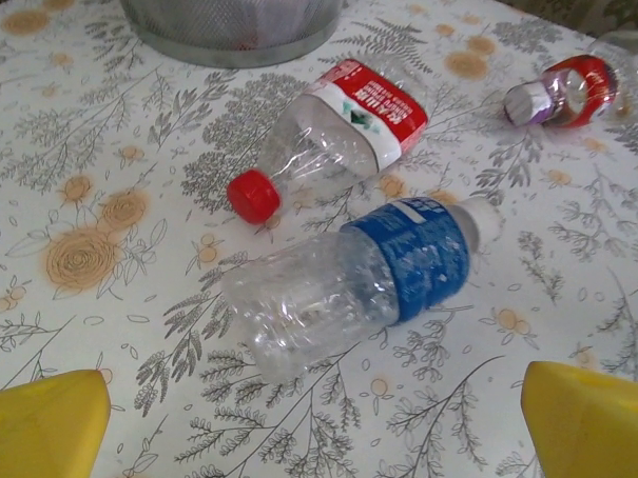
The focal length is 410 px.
To touch the small red bottle at <569, 88>, the robot must shift its gripper 201 mm to the right, 38 mm up and 260 mm forward.
Distance from the fingertips to the blue label at <418, 257>: 117 mm.
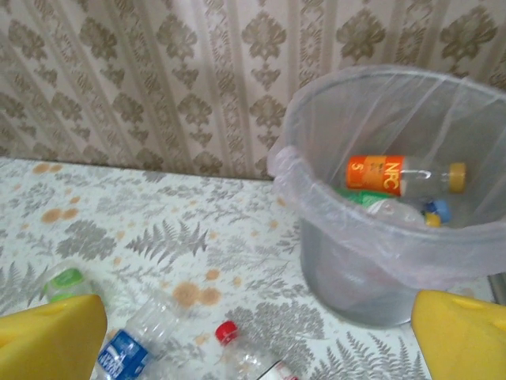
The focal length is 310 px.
Distance from the fingertips to the orange bottle at <387, 174>: 380 mm.
